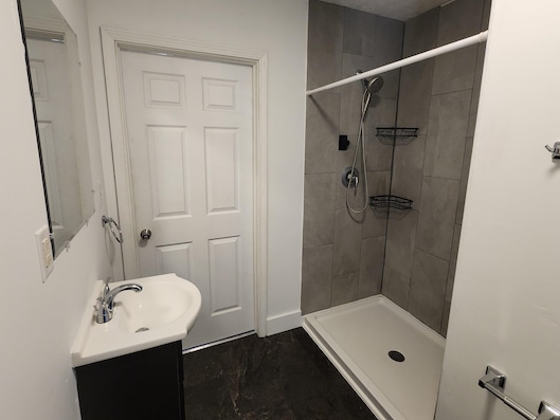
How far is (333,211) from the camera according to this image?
2.16 m

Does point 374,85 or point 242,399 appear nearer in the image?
point 242,399

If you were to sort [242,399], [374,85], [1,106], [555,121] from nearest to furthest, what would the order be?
[1,106] < [555,121] < [242,399] < [374,85]

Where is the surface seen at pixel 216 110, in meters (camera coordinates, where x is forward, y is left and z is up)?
(1.73, 0.40, 0.63)

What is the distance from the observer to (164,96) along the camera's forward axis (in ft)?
5.27

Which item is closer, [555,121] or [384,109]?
[555,121]

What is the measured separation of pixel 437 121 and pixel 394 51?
0.67 metres

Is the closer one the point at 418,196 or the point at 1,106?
the point at 1,106

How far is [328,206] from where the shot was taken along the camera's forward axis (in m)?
2.14

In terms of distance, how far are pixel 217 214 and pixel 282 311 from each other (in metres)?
0.92

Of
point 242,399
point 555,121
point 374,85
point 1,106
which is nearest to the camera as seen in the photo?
point 1,106

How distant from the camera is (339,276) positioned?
7.63 ft

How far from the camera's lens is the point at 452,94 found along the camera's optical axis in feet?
5.92

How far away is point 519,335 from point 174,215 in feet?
5.56

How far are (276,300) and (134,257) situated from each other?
104 centimetres

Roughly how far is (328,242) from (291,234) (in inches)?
13.1

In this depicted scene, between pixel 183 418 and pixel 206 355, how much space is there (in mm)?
818

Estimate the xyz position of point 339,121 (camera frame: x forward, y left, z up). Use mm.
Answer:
(2009, -430, 649)

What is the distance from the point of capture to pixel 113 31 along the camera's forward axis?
1376 millimetres

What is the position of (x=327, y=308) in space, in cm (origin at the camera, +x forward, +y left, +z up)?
(235, -39, -81)

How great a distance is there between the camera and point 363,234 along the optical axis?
2.33m

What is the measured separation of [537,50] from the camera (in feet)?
2.18

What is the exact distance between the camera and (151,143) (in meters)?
1.64
